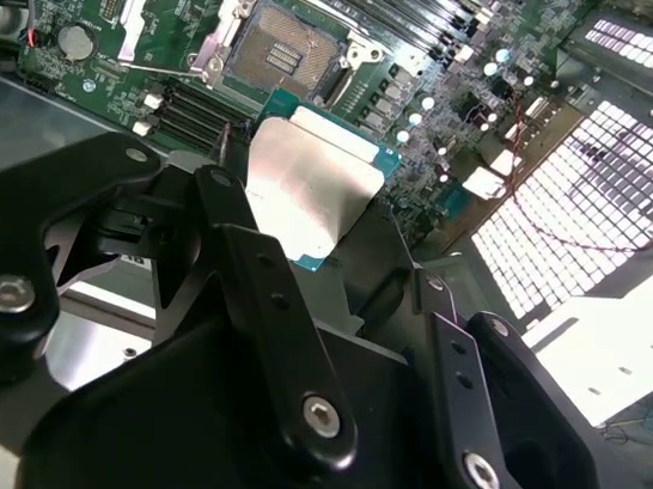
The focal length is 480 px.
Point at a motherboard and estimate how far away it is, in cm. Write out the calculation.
Location: (415, 32)
Edges: (38, 84), (553, 84)
Apparent size = 553 - 38 = 515 px
True size ~ 32.1 cm
Depth = focal length * true size / apparent size = 480 * 32.1 / 515 = 29.9 cm
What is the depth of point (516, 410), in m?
0.099
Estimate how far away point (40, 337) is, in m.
0.061
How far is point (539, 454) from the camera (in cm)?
9.1
